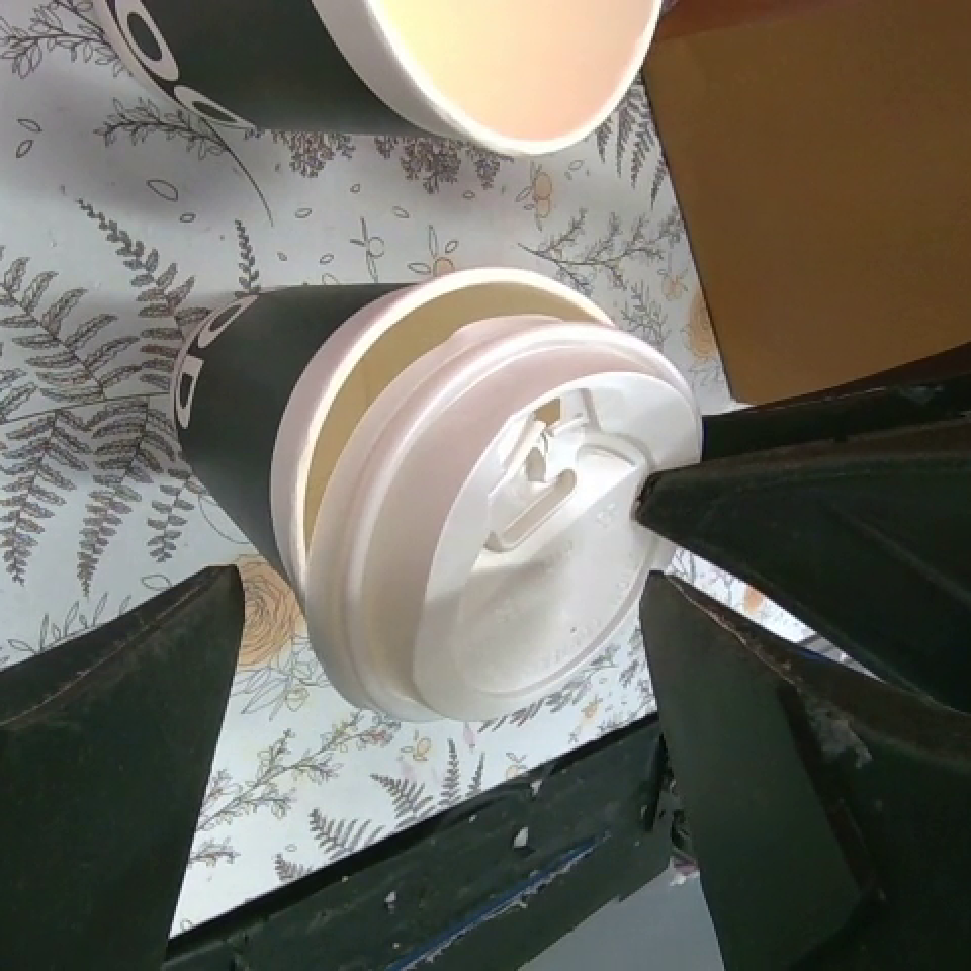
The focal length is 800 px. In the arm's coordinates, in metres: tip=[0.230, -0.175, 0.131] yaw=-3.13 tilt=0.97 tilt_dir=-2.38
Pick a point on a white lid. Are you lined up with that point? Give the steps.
White lid: at (480, 557)
Where the gripper would land if lowered vertically: (442, 588)
Offset right in the image ≈ 0.000 m
Offset up in the image ≈ 0.009 m
Image right, in the arm's axes = (cos(yaw), sin(yaw)) = (cos(-3.13), sin(-3.13)) = (-1.000, -0.012)
Image up, in the arm's axes = (-sin(yaw), cos(yaw)) = (0.012, -1.000)
Move = offset right × image right + offset up × image up = 0.000 × (-1.000, -0.012) + 0.009 × (0.012, -1.000) = (0.000, -0.009) m
Goal = tip + move = (0.230, -0.175) + (0.000, -0.009) = (0.230, -0.184) m
Distance to move = √(0.000² + (-0.009)²) = 0.009 m
Lined up (within 0.02 m)? 0.009 < 0.02, so yes
